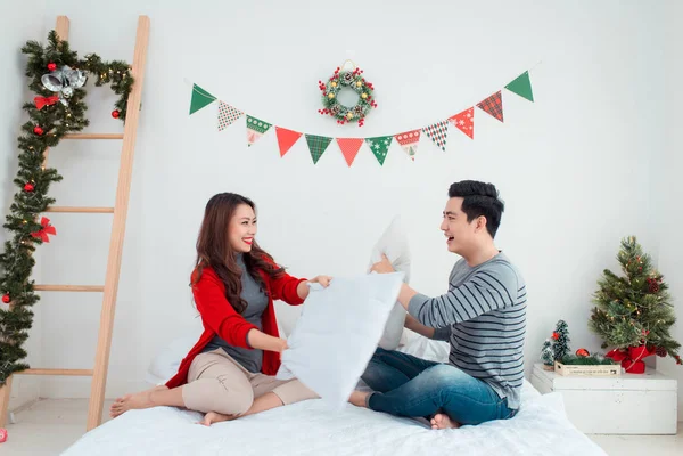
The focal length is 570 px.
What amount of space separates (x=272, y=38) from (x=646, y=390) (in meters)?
2.61

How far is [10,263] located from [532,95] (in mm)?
2802

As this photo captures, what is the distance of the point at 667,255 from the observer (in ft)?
9.97

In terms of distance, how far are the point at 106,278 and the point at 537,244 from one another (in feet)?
7.43

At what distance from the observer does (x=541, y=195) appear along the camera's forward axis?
3143 mm

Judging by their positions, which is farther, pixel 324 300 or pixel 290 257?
pixel 290 257

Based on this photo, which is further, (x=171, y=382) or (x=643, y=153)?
(x=643, y=153)

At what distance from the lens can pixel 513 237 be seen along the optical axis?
3148 millimetres

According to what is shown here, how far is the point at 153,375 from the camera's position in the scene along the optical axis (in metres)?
2.63

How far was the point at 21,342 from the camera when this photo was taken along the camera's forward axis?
2.72 m

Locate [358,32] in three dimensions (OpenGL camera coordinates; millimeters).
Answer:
(91, 1078, -3164)

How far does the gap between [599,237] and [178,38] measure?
2.55 m

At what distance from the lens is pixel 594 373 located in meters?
2.75

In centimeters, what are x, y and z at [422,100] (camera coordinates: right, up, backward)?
(45, 70, -314)

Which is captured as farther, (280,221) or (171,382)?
(280,221)

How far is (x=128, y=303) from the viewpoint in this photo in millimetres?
3139

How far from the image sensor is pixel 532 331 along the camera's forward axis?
10.3 feet

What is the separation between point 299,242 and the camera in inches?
124

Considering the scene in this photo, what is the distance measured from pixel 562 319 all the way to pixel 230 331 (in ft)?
6.52

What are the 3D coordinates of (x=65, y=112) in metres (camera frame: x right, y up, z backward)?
(-1.41, 0.59, -2.92)

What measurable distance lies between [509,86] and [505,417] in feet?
6.31
